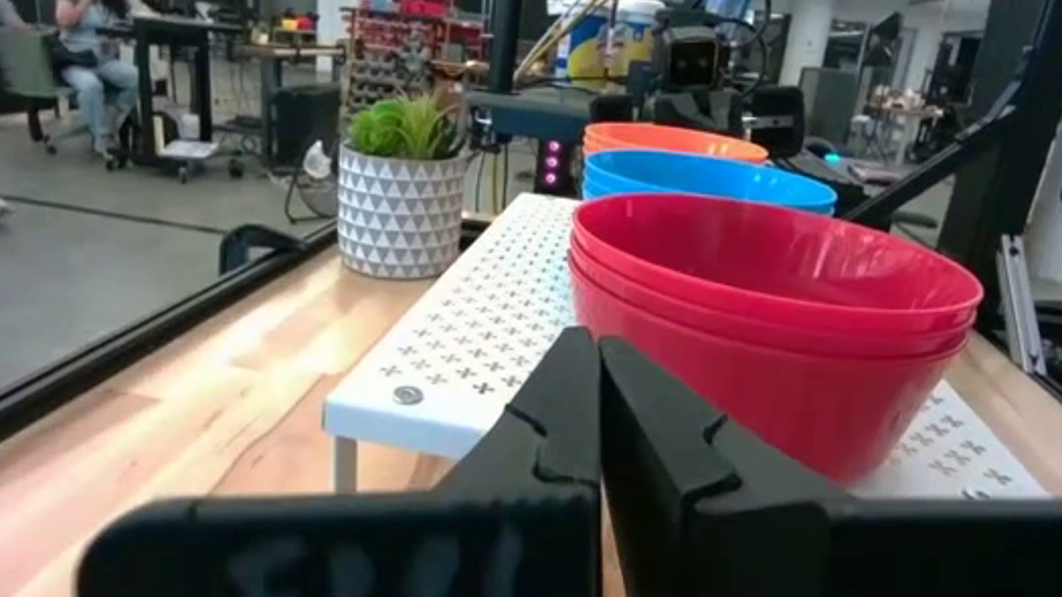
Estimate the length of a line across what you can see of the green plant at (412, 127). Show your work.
True size ≈ 11.1 cm
Opposite edges: (350, 127), (458, 127)
Apparent size = 458 − 350 = 108 px
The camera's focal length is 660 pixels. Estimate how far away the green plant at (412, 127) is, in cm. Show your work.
Distance = focal length × true size ÷ apparent size = 660 × 11.1 ÷ 108 = 67.8 cm
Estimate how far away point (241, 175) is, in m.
3.675
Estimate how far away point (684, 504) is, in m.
0.062
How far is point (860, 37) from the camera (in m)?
4.661
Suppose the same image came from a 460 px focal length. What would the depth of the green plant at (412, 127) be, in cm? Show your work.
Distance = focal length × true size ÷ apparent size = 460 × 11.1 ÷ 108 = 47.3 cm
